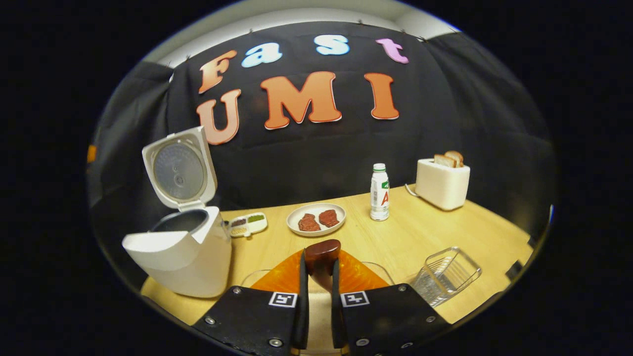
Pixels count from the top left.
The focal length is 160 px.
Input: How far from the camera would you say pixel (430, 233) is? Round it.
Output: 32 cm.
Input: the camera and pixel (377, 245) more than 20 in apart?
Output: No.
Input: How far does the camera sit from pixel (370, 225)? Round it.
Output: 45 cm.
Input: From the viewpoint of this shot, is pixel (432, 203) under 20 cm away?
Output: No.
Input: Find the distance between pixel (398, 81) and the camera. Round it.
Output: 63 cm.
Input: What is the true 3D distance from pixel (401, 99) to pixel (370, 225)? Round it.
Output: 74 cm.
